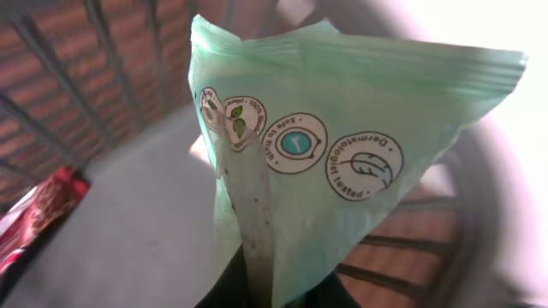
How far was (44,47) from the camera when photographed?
0.532ft

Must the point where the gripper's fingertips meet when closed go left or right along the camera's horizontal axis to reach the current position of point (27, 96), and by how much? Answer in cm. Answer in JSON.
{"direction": "left", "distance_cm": 16.2}

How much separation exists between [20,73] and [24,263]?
22.1cm

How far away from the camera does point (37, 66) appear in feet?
0.55

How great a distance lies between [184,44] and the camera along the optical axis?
10.24 inches

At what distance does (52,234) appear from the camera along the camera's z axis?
0.959 ft

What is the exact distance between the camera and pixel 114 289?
300 millimetres

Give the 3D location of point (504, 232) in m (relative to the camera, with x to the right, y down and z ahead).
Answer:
(0.384, 0.131, 0.462)

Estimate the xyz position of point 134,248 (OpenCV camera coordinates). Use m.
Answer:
(-0.162, 0.108, 0.315)

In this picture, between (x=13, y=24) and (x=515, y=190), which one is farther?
(x=515, y=190)

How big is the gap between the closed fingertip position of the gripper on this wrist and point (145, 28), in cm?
19.6

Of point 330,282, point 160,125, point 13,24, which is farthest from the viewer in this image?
point 160,125

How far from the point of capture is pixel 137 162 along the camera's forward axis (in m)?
0.34

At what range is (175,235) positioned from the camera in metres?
0.33

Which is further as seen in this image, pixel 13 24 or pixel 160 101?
pixel 160 101

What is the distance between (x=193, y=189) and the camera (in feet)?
1.16

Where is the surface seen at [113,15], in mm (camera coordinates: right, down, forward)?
(-106, -90, 179)

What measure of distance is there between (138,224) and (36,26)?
0.762 feet

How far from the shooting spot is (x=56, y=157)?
257mm

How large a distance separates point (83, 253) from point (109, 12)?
0.835 feet

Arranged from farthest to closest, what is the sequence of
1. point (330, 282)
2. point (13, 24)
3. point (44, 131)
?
point (44, 131)
point (13, 24)
point (330, 282)

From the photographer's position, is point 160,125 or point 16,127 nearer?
point 16,127

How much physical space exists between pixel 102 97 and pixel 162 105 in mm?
89

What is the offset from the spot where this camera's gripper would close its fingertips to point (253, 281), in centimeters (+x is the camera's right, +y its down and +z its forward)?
(-0.4, -0.3, -2.8)

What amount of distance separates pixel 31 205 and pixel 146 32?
204 mm

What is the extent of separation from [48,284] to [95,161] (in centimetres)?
13.2

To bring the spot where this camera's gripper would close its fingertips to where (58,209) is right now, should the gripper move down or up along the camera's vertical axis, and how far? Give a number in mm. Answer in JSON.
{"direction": "down", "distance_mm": 21}
